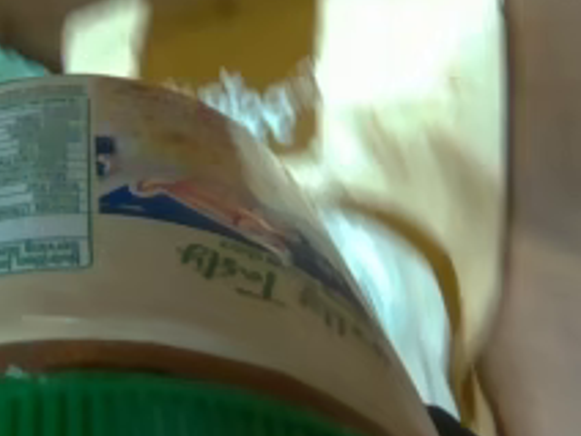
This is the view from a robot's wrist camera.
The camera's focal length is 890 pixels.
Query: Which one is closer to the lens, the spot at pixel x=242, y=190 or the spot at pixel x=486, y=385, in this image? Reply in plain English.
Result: From the camera's viewpoint, the closer of the spot at pixel x=242, y=190 and the spot at pixel x=486, y=385 is the spot at pixel x=242, y=190.
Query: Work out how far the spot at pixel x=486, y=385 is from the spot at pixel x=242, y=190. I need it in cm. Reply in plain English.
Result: The estimated distance from the spot at pixel x=242, y=190 to the spot at pixel x=486, y=385 is 18.1 cm.
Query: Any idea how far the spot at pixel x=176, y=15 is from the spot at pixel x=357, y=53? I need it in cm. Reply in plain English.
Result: The distance of the spot at pixel x=176, y=15 from the spot at pixel x=357, y=53 is about 6.9 cm.
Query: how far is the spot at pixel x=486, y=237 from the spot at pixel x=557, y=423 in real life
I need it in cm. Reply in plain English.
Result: Taking depth into account, the spot at pixel x=557, y=423 and the spot at pixel x=486, y=237 are 5.0 cm apart.
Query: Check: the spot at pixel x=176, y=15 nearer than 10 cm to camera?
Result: nope
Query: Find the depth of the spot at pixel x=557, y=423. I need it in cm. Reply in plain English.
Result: The distance between the camera and the spot at pixel x=557, y=423 comes out to 24.6 cm.
